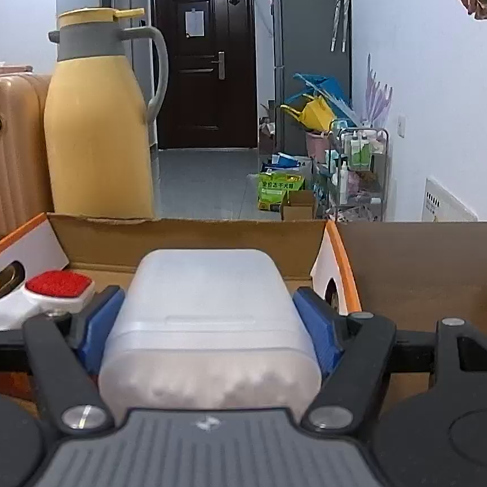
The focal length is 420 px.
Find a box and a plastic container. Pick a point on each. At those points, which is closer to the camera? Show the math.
Box: at (297, 207), depth ≈ 214.9 cm
Plastic container: at (207, 331), depth ≈ 9.6 cm
Compare the depths: 9.6 < 214.9
Closer: plastic container
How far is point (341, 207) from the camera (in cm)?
207.8
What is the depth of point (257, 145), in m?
4.525
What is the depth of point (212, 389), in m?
0.084
